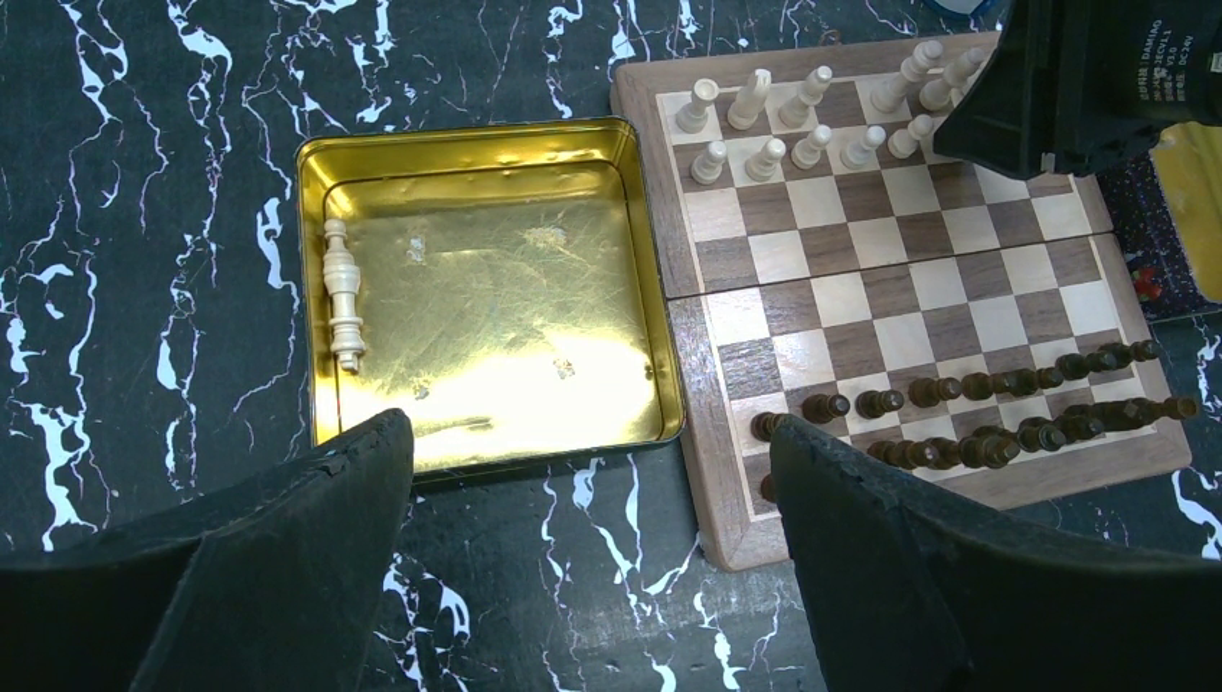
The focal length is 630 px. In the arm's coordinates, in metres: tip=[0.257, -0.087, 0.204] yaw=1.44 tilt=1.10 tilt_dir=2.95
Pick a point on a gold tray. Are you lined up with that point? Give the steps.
Gold tray: pixel (515, 332)
Where the gripper would land if it went straight down: (549, 459)
Error right in the picture ≈ -0.019 m
Error up in the picture ≈ 0.069 m
Picture right, in the arm's axes = (cos(yaw), sin(yaw)) = (cos(1.44), sin(1.44)) = (0.130, 0.991)
Picture up, in the arm's axes = (-sin(yaw), cos(yaw)) = (-0.991, 0.130)
Move = error right × picture right + error up × picture up = -0.019 × (0.130, 0.991) + 0.069 × (-0.991, 0.130) = (-0.071, -0.010) m
Target = tip + move = (0.257, -0.087) + (-0.071, -0.010) = (0.186, -0.097) m
Distance to move = √((-0.071)² + (-0.010)²) = 0.072 m
Lined up (within 0.02 m)? 0.072 ≥ 0.02, so no
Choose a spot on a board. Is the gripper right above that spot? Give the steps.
Board: pixel (905, 270)
Where the gripper would land if it went straight down: (549, 459)
Error right in the picture ≈ 0.200 m
Error up in the picture ≈ 0.108 m
Picture right, in the arm's axes = (cos(yaw), sin(yaw)) = (cos(1.44), sin(1.44)) = (0.130, 0.991)
Picture up, in the arm's axes = (-sin(yaw), cos(yaw)) = (-0.991, 0.130)
Move = error right × picture right + error up × picture up = 0.200 × (0.130, 0.991) + 0.108 × (-0.991, 0.130) = (-0.081, 0.212) m
Target = tip + move = (0.257, -0.087) + (-0.081, 0.212) = (0.176, 0.125) m
Distance to move = √((-0.081)² + 0.212²) = 0.227 m
Lined up (within 0.02 m)? 0.227 ≥ 0.02, so no
